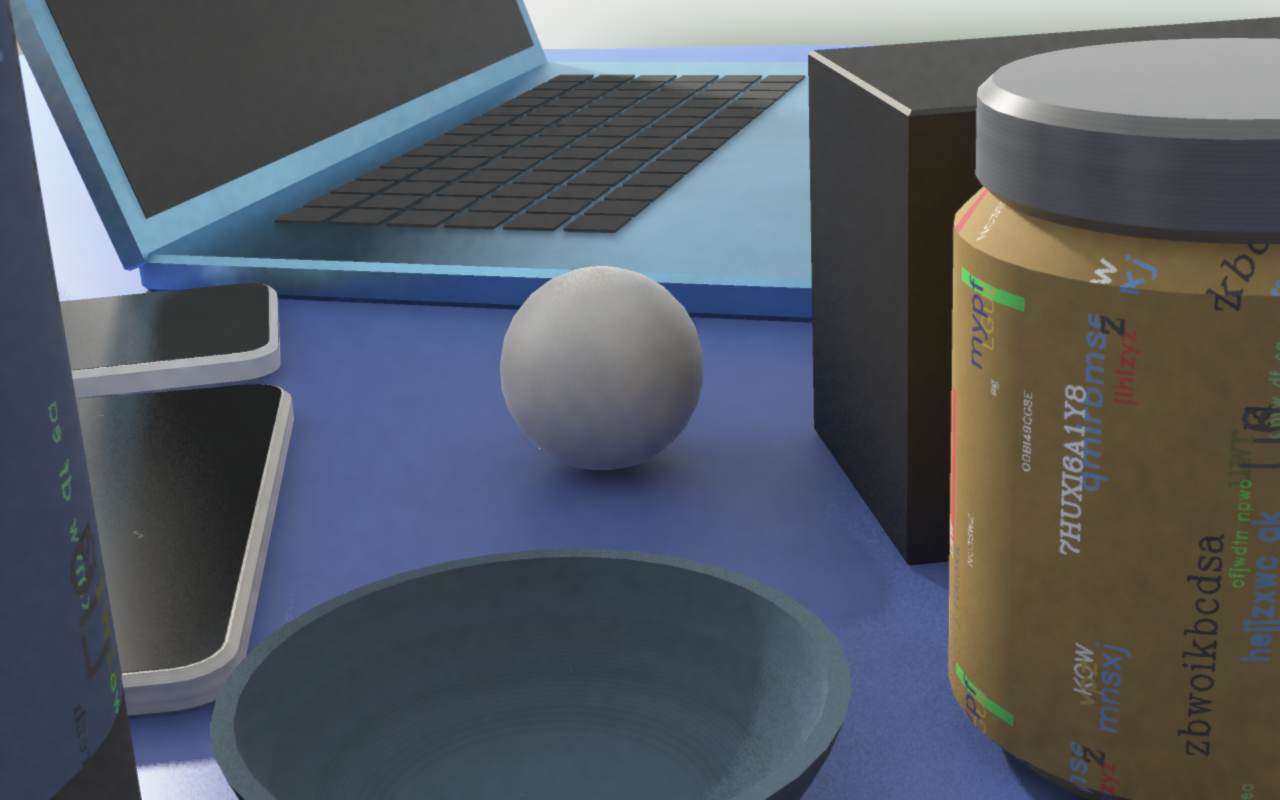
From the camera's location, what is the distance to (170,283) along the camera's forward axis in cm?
51.4

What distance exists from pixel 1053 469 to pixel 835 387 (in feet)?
0.44

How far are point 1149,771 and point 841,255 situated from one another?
140mm

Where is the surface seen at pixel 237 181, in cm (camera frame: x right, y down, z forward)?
(-13.0, -7.1, 56.7)

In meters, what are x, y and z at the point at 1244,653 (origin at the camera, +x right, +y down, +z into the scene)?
(0.077, 0.032, 0.223)

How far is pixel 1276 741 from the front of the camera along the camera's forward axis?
0.23 m

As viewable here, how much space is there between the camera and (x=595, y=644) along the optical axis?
27.0 centimetres

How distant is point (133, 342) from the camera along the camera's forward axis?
44.6 cm

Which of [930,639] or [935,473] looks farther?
[935,473]

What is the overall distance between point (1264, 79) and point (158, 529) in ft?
0.69

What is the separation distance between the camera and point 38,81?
0.50 metres

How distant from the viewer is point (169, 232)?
1.732ft

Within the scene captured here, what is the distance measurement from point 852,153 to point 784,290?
0.425ft

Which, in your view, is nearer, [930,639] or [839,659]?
[839,659]

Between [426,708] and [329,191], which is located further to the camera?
[329,191]

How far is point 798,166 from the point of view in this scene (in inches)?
22.99

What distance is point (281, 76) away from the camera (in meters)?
0.61
